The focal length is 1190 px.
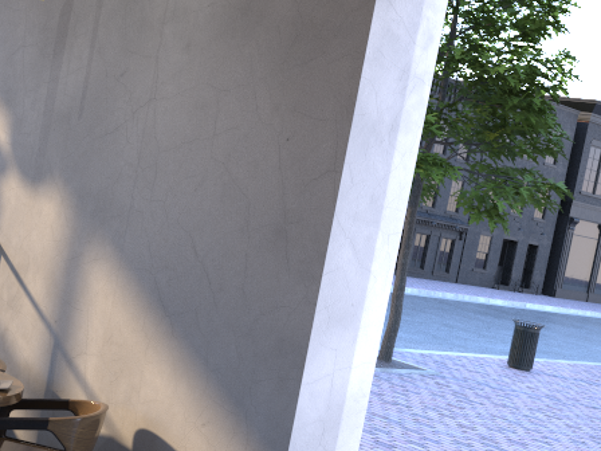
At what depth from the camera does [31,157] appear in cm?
768

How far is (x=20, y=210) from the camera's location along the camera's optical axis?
7697 mm

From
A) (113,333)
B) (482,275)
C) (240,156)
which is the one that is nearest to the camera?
(240,156)

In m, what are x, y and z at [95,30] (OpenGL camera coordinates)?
(-1.23, 1.17, -7.31)

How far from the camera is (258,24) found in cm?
622

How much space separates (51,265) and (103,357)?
32.4 inches

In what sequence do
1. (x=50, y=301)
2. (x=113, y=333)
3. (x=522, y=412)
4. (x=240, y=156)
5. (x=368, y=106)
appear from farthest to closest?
(x=522, y=412) → (x=50, y=301) → (x=113, y=333) → (x=240, y=156) → (x=368, y=106)

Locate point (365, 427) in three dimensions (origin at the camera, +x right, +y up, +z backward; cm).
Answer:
(64, -198, -1158)

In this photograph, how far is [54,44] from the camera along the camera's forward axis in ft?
25.0

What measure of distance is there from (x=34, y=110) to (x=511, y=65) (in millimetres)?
9060

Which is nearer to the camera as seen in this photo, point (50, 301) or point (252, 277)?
point (252, 277)

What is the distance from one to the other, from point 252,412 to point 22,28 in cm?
340

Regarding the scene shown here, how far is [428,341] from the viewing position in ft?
72.4

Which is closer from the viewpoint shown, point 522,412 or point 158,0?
point 158,0

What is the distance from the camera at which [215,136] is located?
637 cm

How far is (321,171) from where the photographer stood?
5.76 m

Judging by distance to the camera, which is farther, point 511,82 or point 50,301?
point 511,82

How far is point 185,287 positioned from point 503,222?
961 cm

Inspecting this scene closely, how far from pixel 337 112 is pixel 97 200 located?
1980mm

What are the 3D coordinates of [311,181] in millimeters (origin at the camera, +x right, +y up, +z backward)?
(57, 210, -5797)

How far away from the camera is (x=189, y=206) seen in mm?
6456

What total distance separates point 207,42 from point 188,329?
1552mm

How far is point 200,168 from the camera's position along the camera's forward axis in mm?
6428
